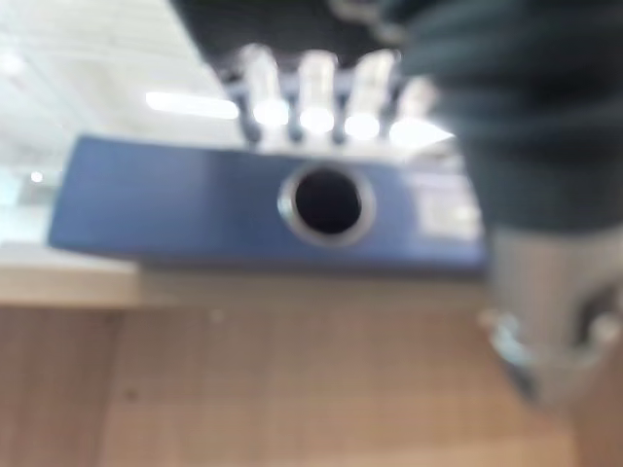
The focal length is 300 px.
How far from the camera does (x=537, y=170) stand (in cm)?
5.9

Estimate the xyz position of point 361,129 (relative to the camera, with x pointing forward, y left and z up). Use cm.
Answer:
(15.7, -2.2, 6.2)

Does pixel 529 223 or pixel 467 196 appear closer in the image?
pixel 529 223

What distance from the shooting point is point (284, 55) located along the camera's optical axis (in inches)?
3.36

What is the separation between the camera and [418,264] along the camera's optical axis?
11.0 centimetres

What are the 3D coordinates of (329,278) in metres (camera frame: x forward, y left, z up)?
(0.141, -0.005, -0.013)

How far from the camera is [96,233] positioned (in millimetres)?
93

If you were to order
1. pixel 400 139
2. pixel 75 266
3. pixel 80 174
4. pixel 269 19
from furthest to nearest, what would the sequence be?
pixel 400 139 > pixel 75 266 > pixel 80 174 > pixel 269 19

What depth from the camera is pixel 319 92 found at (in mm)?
119

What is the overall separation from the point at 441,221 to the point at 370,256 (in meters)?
0.032

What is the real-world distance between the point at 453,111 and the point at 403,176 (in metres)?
0.055

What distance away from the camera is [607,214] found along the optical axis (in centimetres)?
6.6

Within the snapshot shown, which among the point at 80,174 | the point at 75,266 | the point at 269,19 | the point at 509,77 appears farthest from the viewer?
the point at 75,266

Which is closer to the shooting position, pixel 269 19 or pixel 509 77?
pixel 509 77

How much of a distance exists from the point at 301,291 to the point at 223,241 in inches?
2.03

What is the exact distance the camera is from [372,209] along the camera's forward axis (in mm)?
111

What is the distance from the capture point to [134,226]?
0.095 meters

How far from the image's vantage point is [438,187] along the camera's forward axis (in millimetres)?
118

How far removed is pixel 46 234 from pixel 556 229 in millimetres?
137

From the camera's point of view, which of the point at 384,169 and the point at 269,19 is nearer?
the point at 269,19

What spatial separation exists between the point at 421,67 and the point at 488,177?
27 millimetres

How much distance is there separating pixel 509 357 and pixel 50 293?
0.186 m

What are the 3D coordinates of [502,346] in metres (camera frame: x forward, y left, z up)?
(0.114, -0.069, -0.036)
